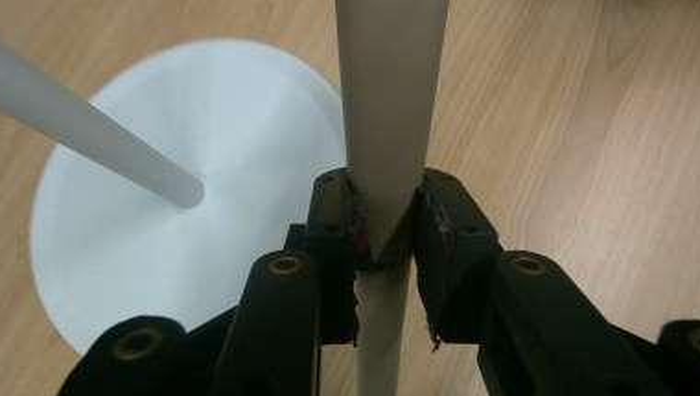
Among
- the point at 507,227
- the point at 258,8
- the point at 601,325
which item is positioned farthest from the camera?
the point at 258,8

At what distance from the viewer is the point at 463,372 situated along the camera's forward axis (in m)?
0.199

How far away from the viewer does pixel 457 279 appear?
76 millimetres

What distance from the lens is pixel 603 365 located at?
0.051m

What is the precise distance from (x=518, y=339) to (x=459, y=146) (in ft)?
0.590

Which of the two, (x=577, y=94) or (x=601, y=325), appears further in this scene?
(x=577, y=94)

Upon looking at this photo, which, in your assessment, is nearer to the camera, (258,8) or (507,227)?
(507,227)

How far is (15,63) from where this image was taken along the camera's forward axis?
0.120 meters

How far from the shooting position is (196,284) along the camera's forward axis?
0.723 feet

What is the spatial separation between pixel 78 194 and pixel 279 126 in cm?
13.4

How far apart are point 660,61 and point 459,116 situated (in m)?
0.116

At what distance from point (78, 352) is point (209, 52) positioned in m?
0.199

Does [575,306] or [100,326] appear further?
[100,326]

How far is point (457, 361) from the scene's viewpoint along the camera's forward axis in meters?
0.201

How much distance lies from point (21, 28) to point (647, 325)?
0.459 metres

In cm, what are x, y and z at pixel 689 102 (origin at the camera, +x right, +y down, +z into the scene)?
(18.5, -5.2, 21.7)

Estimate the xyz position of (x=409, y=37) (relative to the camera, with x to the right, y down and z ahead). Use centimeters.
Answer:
(1.0, -2.7, 6.7)

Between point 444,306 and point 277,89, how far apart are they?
19.8cm

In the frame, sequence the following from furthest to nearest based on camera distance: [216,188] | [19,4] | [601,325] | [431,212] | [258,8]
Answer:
[19,4] → [258,8] → [216,188] → [431,212] → [601,325]

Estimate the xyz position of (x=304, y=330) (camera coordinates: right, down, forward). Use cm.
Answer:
(-0.6, 1.9, 5.7)

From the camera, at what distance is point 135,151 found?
177 millimetres

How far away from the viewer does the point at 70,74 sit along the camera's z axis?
287mm

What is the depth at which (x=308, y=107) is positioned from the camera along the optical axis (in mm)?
238
